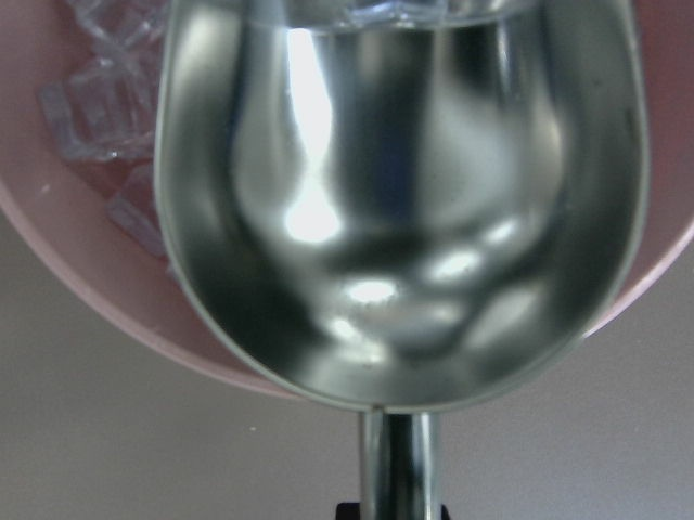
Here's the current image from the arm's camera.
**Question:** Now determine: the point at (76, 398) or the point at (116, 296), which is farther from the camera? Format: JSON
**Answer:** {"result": "point at (76, 398)"}

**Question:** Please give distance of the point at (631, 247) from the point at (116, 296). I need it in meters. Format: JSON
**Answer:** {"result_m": 0.136}

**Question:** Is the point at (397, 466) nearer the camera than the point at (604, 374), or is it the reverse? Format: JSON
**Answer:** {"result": "point at (397, 466)"}

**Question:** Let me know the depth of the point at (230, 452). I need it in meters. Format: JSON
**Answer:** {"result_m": 0.228}

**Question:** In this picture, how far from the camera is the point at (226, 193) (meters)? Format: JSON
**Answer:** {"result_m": 0.111}

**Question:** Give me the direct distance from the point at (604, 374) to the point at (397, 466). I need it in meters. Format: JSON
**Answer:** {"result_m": 0.174}

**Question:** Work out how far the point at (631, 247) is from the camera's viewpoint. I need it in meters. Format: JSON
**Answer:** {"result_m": 0.109}

